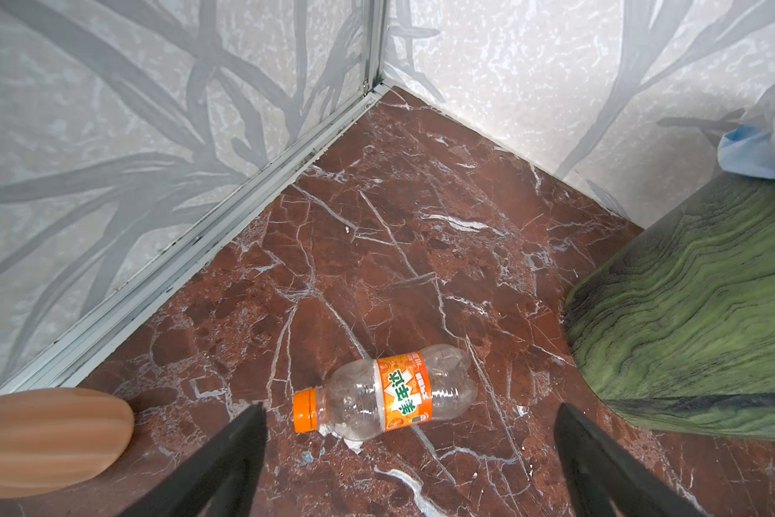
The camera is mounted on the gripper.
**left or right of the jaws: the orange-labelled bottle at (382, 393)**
Left.

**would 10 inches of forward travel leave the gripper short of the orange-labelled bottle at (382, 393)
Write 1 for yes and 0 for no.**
0

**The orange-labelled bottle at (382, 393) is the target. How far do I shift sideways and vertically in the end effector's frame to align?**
0.8 inches to the left / 4.5 inches down.

